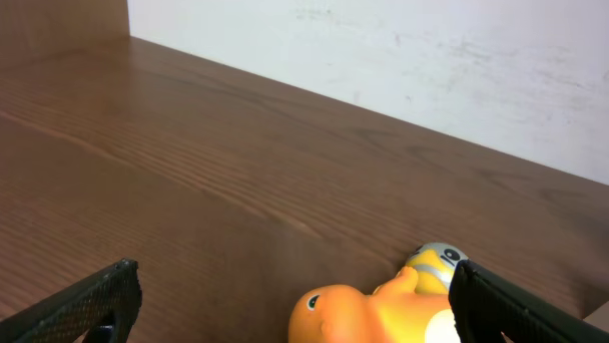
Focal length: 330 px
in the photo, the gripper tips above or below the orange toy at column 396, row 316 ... Above
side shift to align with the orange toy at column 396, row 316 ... 7 centimeters to the right
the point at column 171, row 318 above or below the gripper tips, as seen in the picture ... Below
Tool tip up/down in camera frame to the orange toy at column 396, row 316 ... Down
